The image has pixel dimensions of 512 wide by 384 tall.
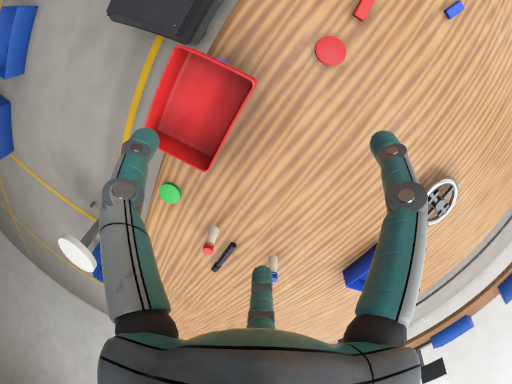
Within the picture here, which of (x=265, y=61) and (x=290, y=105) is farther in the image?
(x=290, y=105)

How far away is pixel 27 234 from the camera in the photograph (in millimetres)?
2030

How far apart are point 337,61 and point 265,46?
10.0cm

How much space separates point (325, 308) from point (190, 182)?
1.946 feet

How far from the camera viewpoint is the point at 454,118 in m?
0.250

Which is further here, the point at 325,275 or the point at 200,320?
the point at 200,320

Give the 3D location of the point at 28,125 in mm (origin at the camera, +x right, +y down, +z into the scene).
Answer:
(-2082, -609, 1017)

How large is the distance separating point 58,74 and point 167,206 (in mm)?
1547

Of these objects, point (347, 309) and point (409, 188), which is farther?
point (347, 309)

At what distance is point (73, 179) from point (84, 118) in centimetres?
62.3

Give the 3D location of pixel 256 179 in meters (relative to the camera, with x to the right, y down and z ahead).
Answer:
(0.001, -0.021, 0.352)

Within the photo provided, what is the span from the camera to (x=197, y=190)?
371mm

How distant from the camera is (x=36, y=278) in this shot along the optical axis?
2621 mm

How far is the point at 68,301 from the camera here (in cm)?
288.9

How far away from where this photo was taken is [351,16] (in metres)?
0.197

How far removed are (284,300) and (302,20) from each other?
2.192 ft

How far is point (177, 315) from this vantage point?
71.8cm

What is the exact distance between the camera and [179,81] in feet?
0.837

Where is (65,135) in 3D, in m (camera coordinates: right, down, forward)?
(-1.459, -0.433, 1.090)

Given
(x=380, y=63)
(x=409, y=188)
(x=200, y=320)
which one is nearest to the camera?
(x=409, y=188)

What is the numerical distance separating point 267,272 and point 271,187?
20.3 cm

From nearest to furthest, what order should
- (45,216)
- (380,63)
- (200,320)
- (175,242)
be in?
(380,63), (175,242), (200,320), (45,216)

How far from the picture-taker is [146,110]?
39.93 inches
